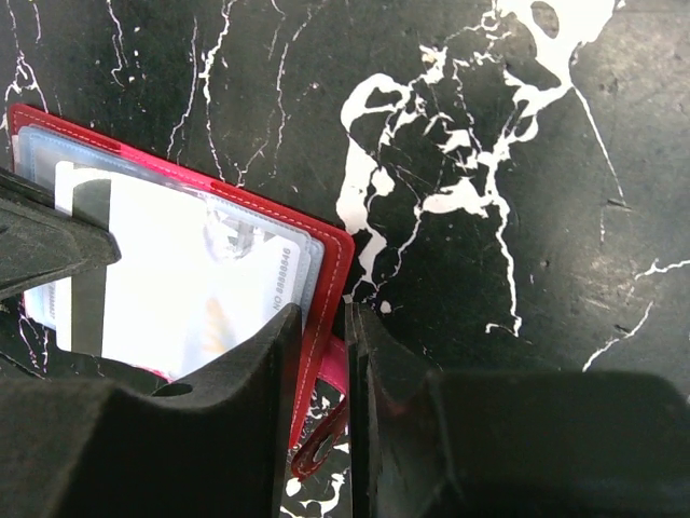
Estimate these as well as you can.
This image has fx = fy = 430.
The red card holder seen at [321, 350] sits 2 centimeters from the gripper's fingertips.
